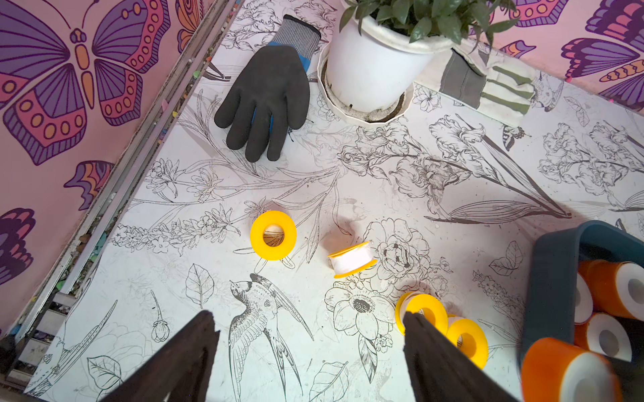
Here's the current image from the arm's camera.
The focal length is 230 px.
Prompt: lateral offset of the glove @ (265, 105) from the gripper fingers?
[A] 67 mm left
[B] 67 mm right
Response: A

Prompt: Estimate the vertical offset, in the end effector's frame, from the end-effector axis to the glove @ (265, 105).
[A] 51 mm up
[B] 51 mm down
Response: A

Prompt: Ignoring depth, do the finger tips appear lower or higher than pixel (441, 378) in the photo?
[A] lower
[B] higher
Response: B

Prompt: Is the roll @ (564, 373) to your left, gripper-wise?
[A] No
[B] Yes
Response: A

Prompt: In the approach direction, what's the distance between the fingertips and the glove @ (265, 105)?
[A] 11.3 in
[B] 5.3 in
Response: A

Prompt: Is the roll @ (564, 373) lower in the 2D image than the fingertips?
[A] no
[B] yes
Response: B

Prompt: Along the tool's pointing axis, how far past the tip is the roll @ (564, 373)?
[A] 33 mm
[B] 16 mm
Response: A

